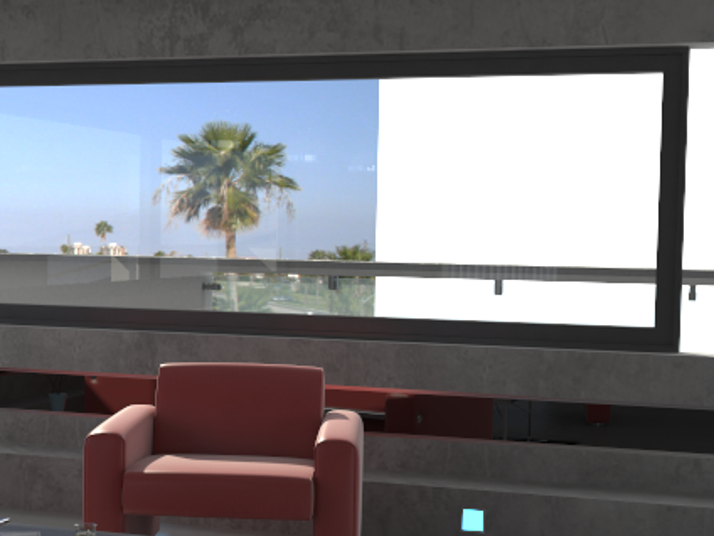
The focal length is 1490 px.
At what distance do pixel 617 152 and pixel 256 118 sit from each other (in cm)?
193

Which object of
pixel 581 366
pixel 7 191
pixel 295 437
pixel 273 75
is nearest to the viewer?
pixel 295 437

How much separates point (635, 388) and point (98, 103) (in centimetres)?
335

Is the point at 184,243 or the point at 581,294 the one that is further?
the point at 184,243

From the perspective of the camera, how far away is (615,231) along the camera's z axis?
25.0 feet

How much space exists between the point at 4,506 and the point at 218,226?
6.32 feet

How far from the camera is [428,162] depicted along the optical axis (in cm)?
789

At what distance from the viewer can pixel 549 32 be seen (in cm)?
751

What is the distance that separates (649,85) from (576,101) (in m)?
0.36

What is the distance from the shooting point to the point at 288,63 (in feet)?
26.3

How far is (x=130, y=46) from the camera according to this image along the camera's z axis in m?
8.15

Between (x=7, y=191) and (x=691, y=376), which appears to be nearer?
(x=691, y=376)

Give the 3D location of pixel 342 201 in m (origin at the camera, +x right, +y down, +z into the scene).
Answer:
(-0.08, -0.35, 8.02)

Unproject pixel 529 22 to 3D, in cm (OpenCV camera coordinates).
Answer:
(85, -121, 754)

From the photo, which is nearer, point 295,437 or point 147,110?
point 295,437

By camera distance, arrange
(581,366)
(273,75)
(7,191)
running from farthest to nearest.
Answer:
(7,191) → (273,75) → (581,366)

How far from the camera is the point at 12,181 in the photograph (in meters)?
8.58

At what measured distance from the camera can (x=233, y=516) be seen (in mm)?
6185

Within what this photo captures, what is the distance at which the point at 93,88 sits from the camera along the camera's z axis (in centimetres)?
842

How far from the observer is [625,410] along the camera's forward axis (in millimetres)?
7443

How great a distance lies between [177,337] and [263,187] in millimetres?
942

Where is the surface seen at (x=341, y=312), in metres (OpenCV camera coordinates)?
(-0.09, 0.24, 8.03)

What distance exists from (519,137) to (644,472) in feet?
5.90
